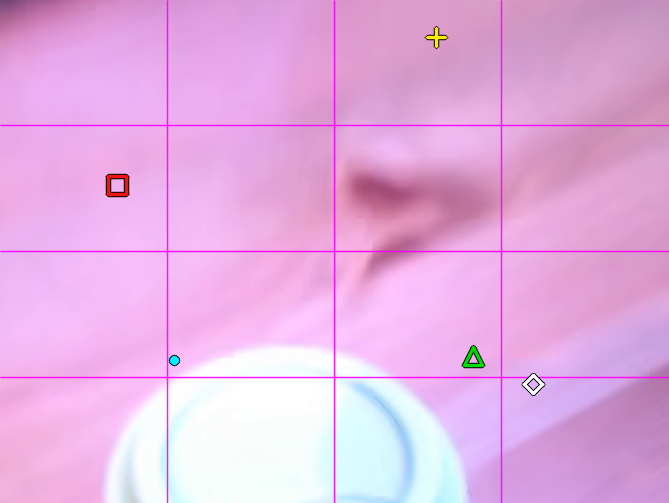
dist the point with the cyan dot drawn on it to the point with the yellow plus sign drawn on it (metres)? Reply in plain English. That's roughly 0.113 meters.
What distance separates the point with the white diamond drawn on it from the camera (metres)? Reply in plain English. Estimated at 0.198 meters.
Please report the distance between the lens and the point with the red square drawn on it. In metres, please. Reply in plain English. Looks like 0.212 meters.
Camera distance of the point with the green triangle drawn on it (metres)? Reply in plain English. I'd say 0.200 meters.
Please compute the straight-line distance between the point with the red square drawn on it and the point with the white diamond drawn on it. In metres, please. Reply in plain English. Just about 0.096 meters.
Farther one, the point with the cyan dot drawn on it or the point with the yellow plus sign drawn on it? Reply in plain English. That would be the point with the yellow plus sign drawn on it.
